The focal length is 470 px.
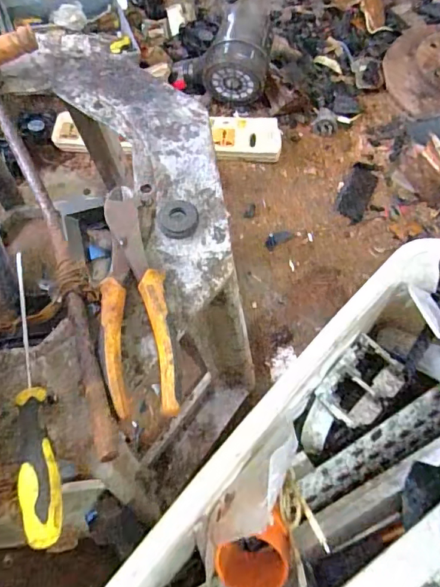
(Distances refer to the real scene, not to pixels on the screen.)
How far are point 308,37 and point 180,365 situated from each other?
685 millimetres

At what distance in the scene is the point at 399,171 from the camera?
0.79 meters

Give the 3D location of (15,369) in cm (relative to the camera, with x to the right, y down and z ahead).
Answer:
(-14.1, 4.9, 32.1)

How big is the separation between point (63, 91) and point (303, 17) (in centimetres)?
69.5

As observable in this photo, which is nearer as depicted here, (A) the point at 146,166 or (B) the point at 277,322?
(A) the point at 146,166

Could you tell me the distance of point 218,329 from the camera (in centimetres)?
46.5

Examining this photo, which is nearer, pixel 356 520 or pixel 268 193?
pixel 356 520

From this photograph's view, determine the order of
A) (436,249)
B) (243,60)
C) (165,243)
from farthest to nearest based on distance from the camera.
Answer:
(243,60)
(436,249)
(165,243)

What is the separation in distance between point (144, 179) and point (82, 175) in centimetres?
45.5

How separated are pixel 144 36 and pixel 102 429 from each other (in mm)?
853

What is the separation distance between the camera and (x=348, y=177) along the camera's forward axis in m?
0.80

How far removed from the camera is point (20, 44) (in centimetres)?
38.5

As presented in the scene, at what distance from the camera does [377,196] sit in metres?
0.79

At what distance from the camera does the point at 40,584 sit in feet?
1.88

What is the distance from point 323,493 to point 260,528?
0.11 m

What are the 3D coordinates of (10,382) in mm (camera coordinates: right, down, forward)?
(-142, 57, 317)

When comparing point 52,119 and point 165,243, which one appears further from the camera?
point 52,119

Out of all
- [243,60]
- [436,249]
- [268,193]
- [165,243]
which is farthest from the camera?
[268,193]

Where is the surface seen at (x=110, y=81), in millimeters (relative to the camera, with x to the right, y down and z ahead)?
(-105, -205, 416)

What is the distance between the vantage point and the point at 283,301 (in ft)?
2.43

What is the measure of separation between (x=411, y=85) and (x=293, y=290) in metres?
0.43

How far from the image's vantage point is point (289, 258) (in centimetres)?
75.5

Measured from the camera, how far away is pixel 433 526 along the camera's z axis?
448 mm
